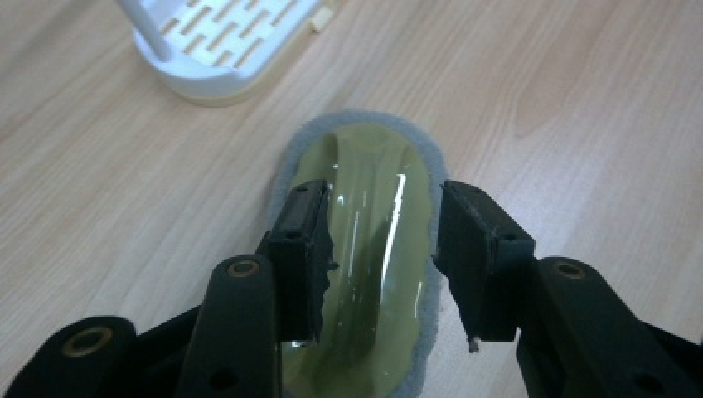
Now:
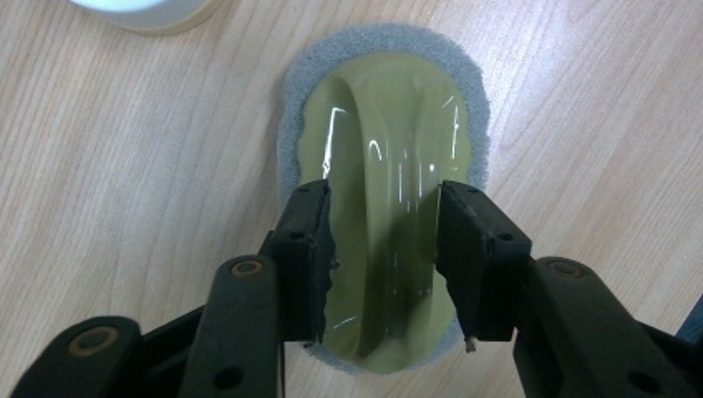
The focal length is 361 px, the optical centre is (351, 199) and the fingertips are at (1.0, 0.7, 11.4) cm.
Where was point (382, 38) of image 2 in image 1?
[368, 119]
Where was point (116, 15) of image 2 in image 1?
[183, 81]
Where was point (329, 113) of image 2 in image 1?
[318, 165]
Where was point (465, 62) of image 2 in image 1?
[430, 144]
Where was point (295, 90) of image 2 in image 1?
[297, 145]
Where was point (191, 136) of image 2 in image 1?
[207, 179]
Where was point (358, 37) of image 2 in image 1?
[351, 116]
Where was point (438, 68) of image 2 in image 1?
[408, 142]
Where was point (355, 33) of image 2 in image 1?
[349, 114]
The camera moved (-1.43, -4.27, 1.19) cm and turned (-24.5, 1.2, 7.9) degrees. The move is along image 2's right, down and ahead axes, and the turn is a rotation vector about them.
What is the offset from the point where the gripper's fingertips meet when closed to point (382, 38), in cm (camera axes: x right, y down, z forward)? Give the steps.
Match in image 1: (368, 119)
Lens distortion: small
Without the rotation = (368, 119) rotated by (24.5, -1.2, -7.9) degrees = (337, -74)
Shift in y = -74 - 38 = -112 px
Pixels from centre = -74 - 199 = -273 px
Depth = (focal length · move down - pixels from centre · move ahead) / shift = (361 · (-4.27) - (-273) · 1.19) / (-112) = (-1541.47 - (-324.87)) / (-112) = -1216.6 / (-112) = 10.9 cm
Right of the camera = (x - centre x) · depth / focal length = (382 - 351) · 10.9 / 361 = 0.9 cm
Down from the camera = (y - centre y) · depth / focal length = (38 - 199) · 10.9 / 361 = -4.9 cm
Offset = (right, down, depth) - fingertips = (0.9, -4.9, 10.9) - (1.0, 0.7, 11.4) = (-0.1, -5.6, -0.5) cm
Is that point where the fingertips would close? no
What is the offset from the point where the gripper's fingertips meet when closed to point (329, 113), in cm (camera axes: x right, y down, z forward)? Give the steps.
Match in image 1: (318, 165)
Lens distortion: small
Without the rotation = (318, 165) rotated by (24.5, -1.2, -7.9) degrees = (288, -2)
Shift in y = -2 - 113 = -115 px
Pixels from centre = -2 - 199 = -201 px
Depth = (focal length · move down - pixels from centre · move ahead) / shift = (361 · (-4.27) - (-201) · 1.19) / (-115) = (-1541.47 - (-239.19)) / (-115) = -1302.28 / (-115) = 11.3 cm
Right of the camera = (x - centre x) · depth / focal length = (329 - 351) · 11.3 / 361 = -0.7 cm
Down from the camera = (y - centre y) · depth / focal length = (113 - 199) · 11.3 / 361 = -2.7 cm
Offset = (right, down, depth) - fingertips = (-0.7, -2.7, 11.3) - (1.0, 0.7, 11.4) = (-1.7, -3.4, -0.1) cm
Is that point where the fingertips would close? no
